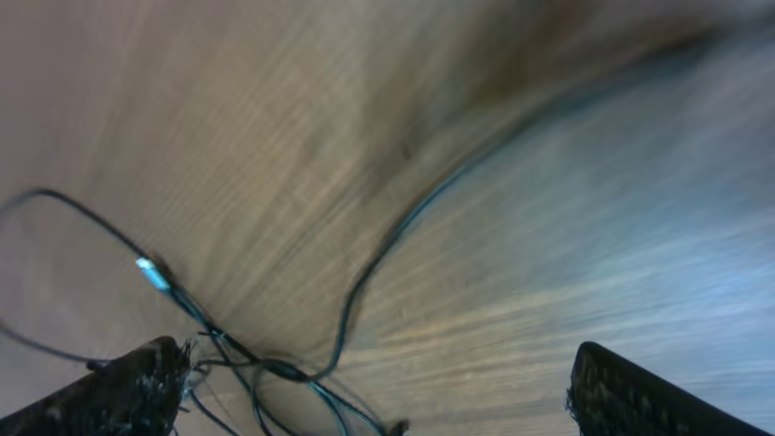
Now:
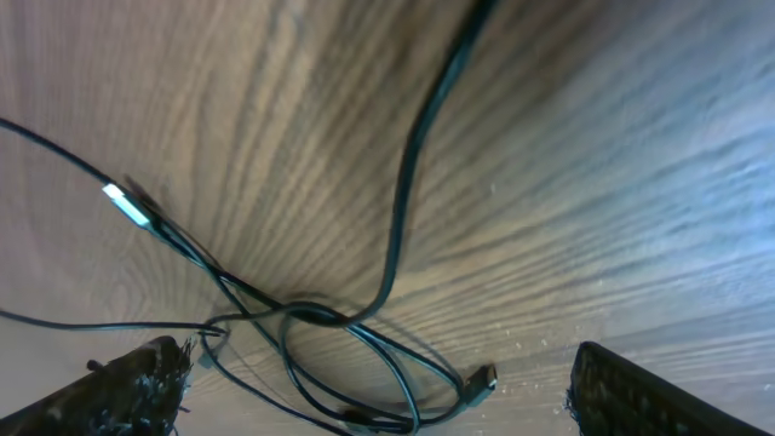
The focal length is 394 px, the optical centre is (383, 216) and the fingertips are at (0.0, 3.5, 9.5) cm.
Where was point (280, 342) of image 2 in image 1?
[251, 386]
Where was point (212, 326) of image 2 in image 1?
[196, 366]
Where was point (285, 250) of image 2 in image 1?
[266, 321]
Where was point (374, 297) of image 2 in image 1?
[327, 363]
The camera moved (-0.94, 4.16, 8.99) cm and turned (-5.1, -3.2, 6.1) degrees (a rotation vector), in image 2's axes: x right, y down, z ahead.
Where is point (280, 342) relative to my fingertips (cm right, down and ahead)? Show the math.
Match in image 1: (251, 386)
Lens distortion: small
Corrected for the turn = (251, 386) rotated by (5.1, 3.2, -6.1) degrees = (295, 355)
Shift in x = 295 - 280 = 15 px
Pixels from centre = 295 - 383 = -88 px
Depth = (focal length · move right - pixels from centre · move ahead) / shift = (394 · (-0.94) - (-88) · 8.99) / 15 = (-370.36 - (-791.12)) / 15 = 420.76 / 15 = 28.1 cm
Right of the camera = (x - centre x) · depth / focal length = (280 - 383) · 28.1 / 394 = -7.3 cm
Down from the camera = (y - centre y) · depth / focal length = (342 - 216) · 28.1 / 394 = 9.0 cm
From the fingertips = (right, down, depth) - fingertips = (-7.3, 9.0, 28.1) - (0.0, 3.5, 9.5) = (-7.3, 5.5, 18.6) cm
If I closed now, would that point be between the fingertips? no
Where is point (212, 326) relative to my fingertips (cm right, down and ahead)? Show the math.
Match in image 1: (196, 366)
Lens distortion: small
Corrected for the turn = (196, 366) rotated by (5.1, 3.2, -6.1) degrees = (242, 341)
Shift in x = 242 - 212 = 30 px
Pixels from centre = 242 - 383 = -141 px
Depth = (focal length · move right - pixels from centre · move ahead) / shift = (394 · (-0.94) - (-141) · 8.99) / 30 = (-370.36 - (-1267.59)) / 30 = 897.23 / 30 = 29.9 cm
Right of the camera ≈ -13.2 cm
Down from the camera ≈ 8.5 cm
From the fingertips = (right, down, depth) - fingertips = (-13.2, 8.5, 29.9) - (0.0, 3.5, 9.5) = (-13.2, 5.0, 20.4) cm
If I closed now, would that point be between the fingertips? no
